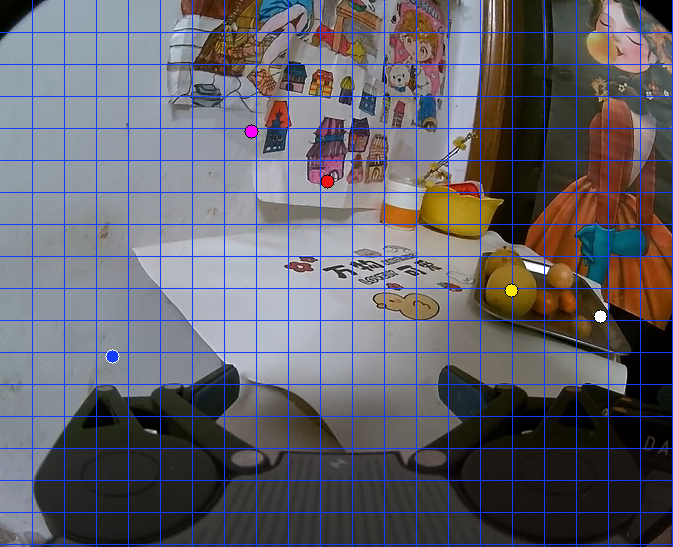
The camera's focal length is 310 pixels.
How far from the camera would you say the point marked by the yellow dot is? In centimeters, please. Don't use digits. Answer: Twenty-eight centimetres.
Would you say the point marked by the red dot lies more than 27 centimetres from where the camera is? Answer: Yes.
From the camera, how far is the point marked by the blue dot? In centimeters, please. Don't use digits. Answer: Thirty-three centimetres.
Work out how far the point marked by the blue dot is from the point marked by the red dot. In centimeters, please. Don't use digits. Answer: Forty-two centimetres.
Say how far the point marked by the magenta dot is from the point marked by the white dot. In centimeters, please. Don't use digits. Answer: Fifty-four centimetres.
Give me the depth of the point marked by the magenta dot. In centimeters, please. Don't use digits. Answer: Thirty-seven centimetres.
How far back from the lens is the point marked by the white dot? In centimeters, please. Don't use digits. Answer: Thirty-one centimetres.
